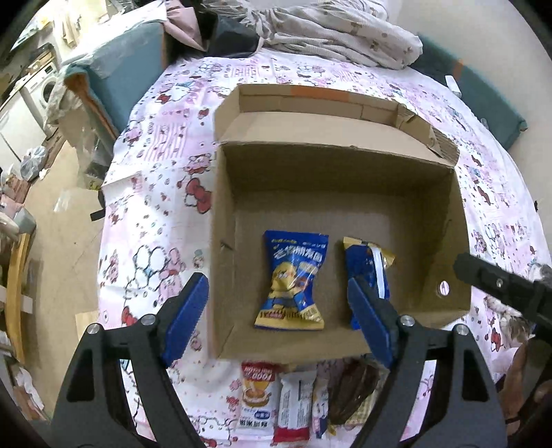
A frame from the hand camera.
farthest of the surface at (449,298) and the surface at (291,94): The surface at (291,94).
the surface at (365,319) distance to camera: 8.5cm.
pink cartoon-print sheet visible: Yes.
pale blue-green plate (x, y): Not visible.
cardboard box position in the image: (458,220)
